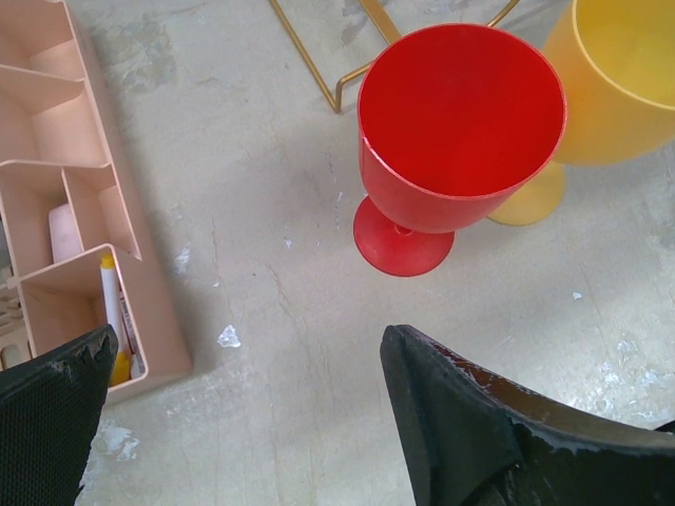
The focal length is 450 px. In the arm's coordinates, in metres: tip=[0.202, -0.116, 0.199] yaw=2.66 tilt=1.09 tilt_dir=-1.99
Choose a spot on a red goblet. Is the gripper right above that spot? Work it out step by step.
Red goblet: at (463, 108)
Going straight down, the gripper lands at: (301, 358)
Error right in the picture: about 0.094 m
Error up in the picture: about 0.119 m
Picture right, in the arm's axes = (cos(yaw), sin(yaw)) = (cos(2.66), sin(2.66)) = (-0.886, 0.463)
Picture up, in the arm's axes = (-sin(yaw), cos(yaw)) = (-0.463, -0.886)
Move = error right * picture right + error up * picture up = 0.094 * (-0.886, 0.463) + 0.119 * (-0.463, -0.886) = (-0.138, -0.062) m
Goal = tip + move = (0.202, -0.116) + (-0.138, -0.062) = (0.064, -0.178) m
Distance to move = sqrt((-0.138)^2 + (-0.062)^2) = 0.151 m
Lined up (within 0.02 m)? 0.151 >= 0.02, so no
